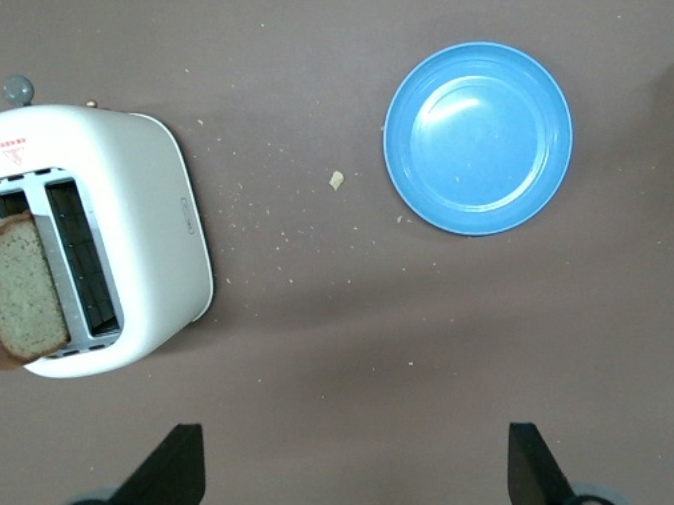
Query: After the wrist spins the camera 360 degrees about its viewing axis, where does the toaster appear, right or left?
[a] right
[b] left
Result: b
Query: The toaster lands on which side, right or left, if the image is flipped top-to-bottom?
[a] right
[b] left
Result: b
